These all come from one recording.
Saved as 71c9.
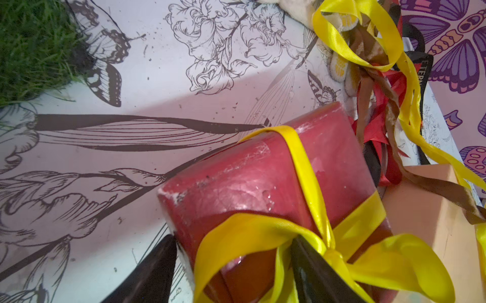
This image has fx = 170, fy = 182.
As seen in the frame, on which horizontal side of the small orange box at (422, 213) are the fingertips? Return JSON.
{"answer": "left"}
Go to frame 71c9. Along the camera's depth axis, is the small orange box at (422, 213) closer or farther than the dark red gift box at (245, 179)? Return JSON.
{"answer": "farther"}
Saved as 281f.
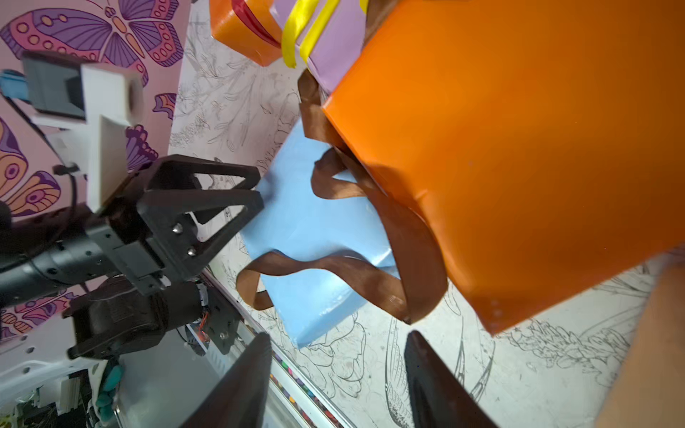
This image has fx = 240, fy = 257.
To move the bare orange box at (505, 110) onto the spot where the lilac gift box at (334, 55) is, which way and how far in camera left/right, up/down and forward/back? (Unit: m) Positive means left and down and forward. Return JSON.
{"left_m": 0.068, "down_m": -0.070, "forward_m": 0.084}
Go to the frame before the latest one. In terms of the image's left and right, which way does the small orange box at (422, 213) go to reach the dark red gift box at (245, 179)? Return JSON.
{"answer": "left"}
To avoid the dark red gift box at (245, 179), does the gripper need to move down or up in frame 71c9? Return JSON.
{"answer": "down"}
